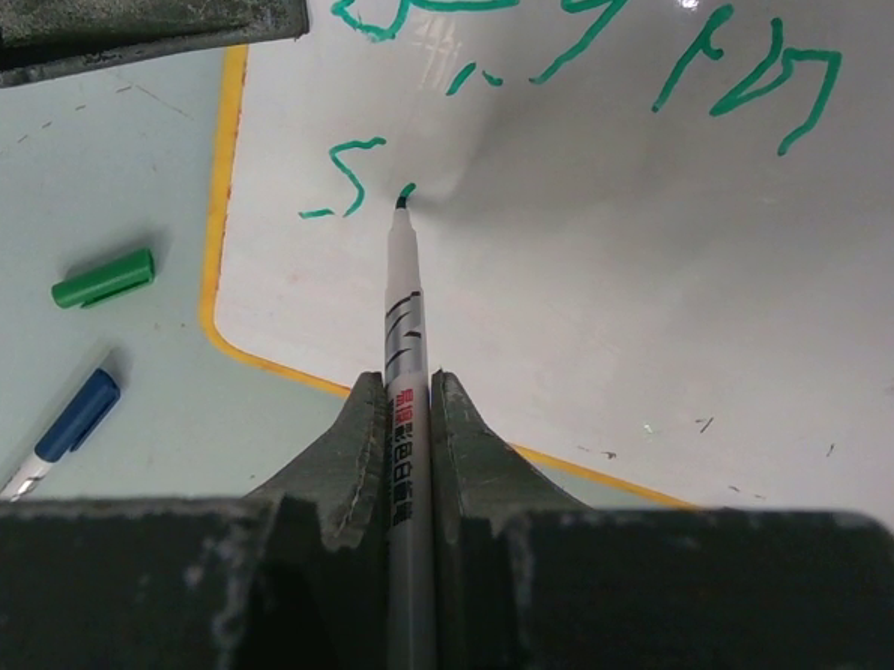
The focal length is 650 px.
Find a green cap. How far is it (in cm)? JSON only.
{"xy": [125, 275], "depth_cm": 26.6}
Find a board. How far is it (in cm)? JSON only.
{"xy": [708, 137], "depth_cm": 15.7}
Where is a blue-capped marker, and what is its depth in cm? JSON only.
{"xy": [93, 400], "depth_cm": 26.4}
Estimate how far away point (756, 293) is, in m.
0.188
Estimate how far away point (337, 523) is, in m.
0.067
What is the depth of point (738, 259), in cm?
18.1
